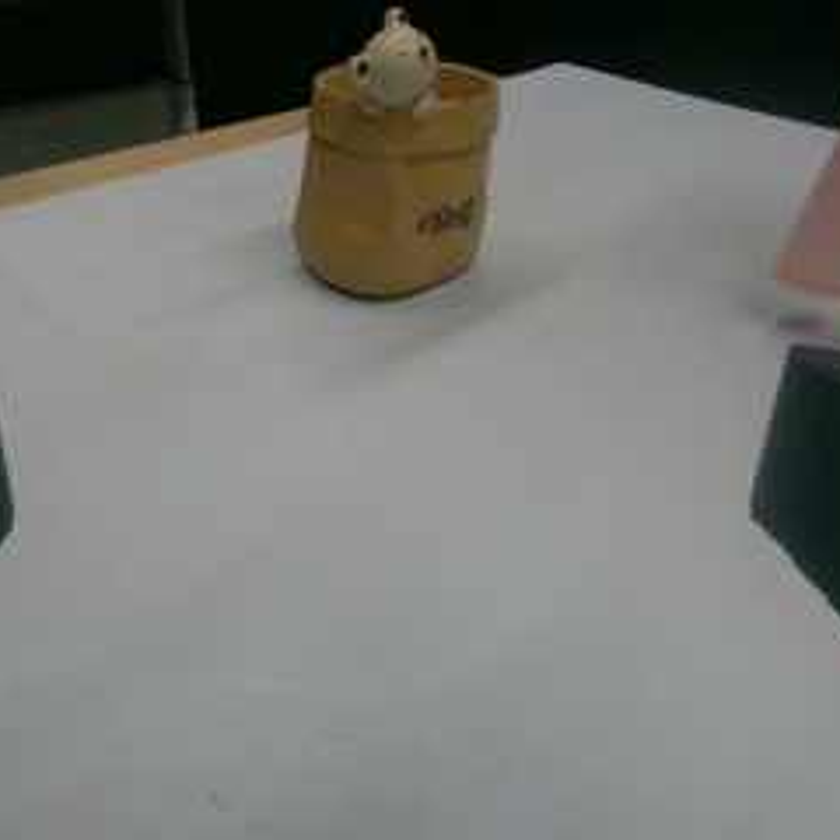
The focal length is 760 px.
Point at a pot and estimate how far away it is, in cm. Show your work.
Position in the image: (397, 180)
Endpoints: (308, 142), (488, 168)
Size in the image = √((488 − 308)² + (168 − 142)²) = 182 px
Actual size ≈ 7.3 cm
Depth = focal length × actual size / size in the image = 760 × 7.3 / 182 = 30.5 cm
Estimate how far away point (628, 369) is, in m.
0.28
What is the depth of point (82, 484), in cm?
22.5
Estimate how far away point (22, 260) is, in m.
0.34
